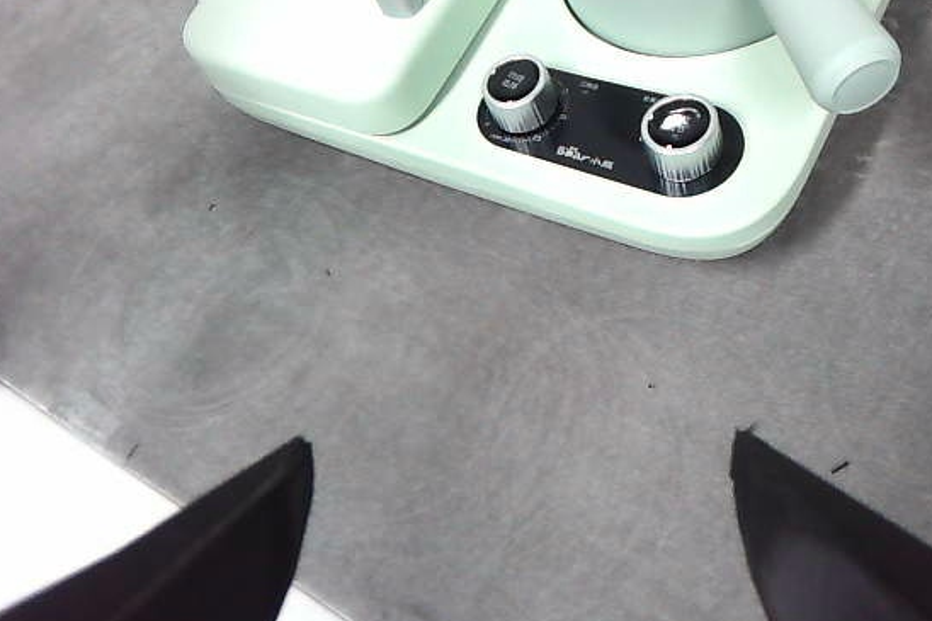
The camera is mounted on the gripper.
Query: How far is the knob at (517, 91) from where the fingertips are (millimetres)?
Result: ~263mm
Query: how much further forward from the gripper tips to the lid at (288, 31)
In millimetres, please.
Result: ~322mm
Query: To line the hand up with the lid at (288, 31), how far left or right, and how far up or down (millimetres)?
Result: 122mm left / 46mm up
